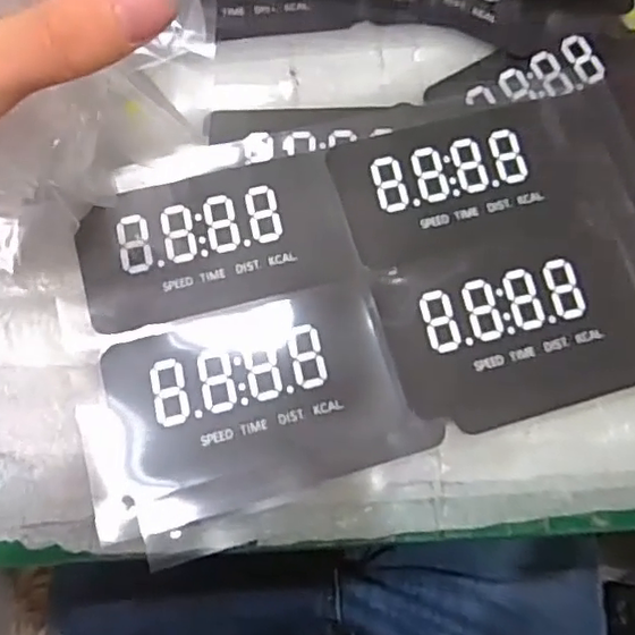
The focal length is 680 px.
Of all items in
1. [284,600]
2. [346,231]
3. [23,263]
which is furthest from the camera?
[284,600]

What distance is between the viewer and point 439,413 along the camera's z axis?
0.963ft

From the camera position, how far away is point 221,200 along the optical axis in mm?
291

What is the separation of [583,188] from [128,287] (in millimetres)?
207

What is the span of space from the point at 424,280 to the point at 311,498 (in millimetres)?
101

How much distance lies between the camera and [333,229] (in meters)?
0.30

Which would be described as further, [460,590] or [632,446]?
[460,590]

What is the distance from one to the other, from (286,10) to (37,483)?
0.24m

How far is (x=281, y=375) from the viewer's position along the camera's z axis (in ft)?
0.93

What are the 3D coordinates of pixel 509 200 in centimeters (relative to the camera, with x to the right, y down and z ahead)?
(8.3, -5.4, 32.0)

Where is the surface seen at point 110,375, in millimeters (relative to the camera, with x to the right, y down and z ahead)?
(-83, 23, 267)

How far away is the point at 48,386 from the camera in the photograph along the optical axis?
0.856 ft

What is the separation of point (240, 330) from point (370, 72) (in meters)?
0.14

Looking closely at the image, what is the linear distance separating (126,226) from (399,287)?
11.9 centimetres

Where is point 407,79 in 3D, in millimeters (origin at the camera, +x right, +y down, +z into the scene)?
(41, -112, 319)

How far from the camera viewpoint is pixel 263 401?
27.9cm

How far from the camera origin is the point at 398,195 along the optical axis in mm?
309

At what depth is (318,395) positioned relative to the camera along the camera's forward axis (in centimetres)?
28.4

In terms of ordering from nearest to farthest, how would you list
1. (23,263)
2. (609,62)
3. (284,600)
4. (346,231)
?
(23,263) → (346,231) → (609,62) → (284,600)

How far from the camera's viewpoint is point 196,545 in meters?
0.26

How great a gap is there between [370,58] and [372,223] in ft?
0.27

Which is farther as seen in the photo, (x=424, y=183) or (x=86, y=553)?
(x=424, y=183)

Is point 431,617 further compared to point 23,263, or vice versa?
point 431,617
